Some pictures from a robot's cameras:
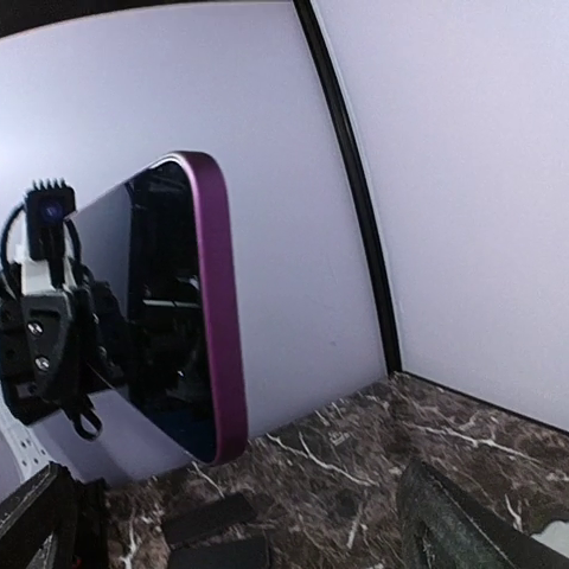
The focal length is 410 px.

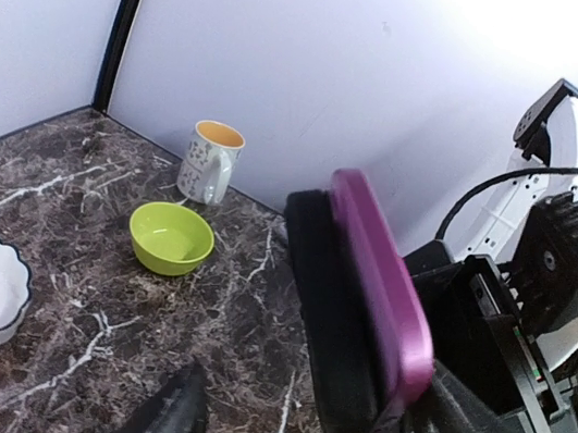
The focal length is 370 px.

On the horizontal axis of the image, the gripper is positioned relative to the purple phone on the left.
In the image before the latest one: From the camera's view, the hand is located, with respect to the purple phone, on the right.
